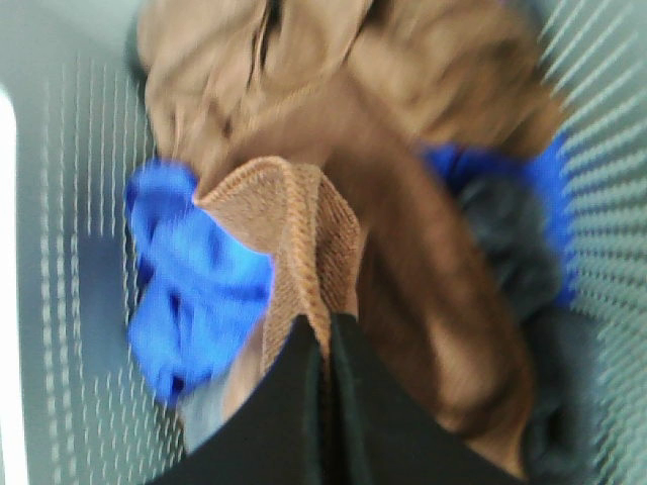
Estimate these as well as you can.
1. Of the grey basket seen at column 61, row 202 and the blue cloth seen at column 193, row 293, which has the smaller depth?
the grey basket
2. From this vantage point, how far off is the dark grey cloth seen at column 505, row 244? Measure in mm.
roughly 265 mm
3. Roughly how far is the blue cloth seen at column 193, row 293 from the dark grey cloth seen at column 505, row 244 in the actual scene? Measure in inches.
roughly 6.8 in
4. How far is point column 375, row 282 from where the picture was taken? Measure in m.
roughly 0.263 m
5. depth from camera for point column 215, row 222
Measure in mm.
roughly 279 mm
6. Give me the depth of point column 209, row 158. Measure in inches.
roughly 12.0 in
